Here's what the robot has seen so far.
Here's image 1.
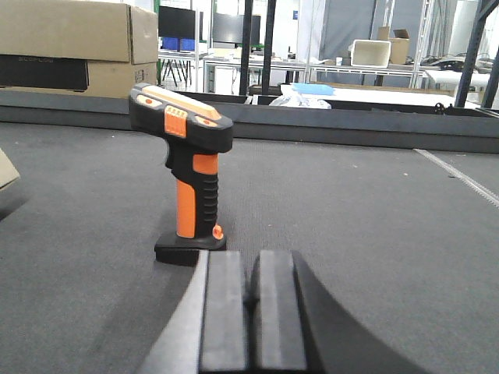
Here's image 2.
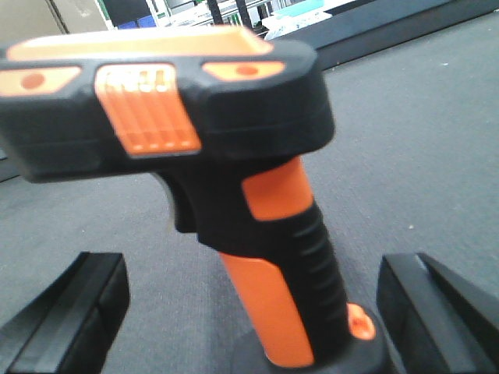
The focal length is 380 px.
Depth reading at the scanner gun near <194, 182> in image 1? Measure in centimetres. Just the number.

39.3

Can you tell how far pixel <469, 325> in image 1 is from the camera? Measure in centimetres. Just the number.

35.0

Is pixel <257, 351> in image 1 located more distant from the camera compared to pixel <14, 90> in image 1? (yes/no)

no

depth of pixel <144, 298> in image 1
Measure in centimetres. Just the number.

36.3

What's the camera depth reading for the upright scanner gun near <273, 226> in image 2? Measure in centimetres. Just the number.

12.5

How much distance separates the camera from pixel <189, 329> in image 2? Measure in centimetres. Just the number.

24.2

